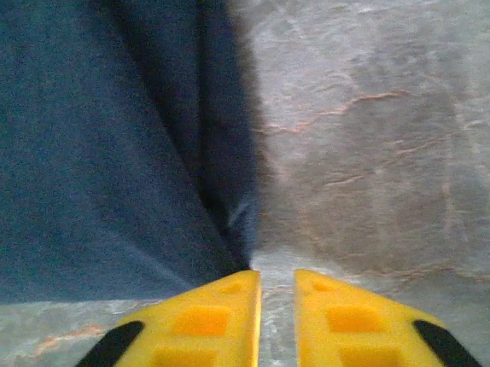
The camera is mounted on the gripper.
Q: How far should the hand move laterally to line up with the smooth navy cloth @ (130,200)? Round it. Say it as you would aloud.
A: left by five centimetres
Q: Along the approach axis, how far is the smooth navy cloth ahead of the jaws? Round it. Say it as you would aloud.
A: two centimetres
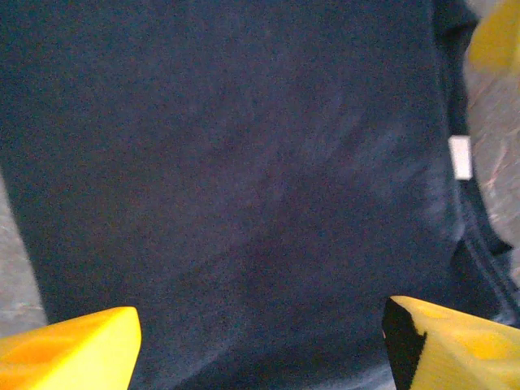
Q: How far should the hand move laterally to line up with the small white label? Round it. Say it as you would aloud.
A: right by twelve centimetres
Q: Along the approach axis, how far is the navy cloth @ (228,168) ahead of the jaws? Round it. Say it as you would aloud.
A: eight centimetres
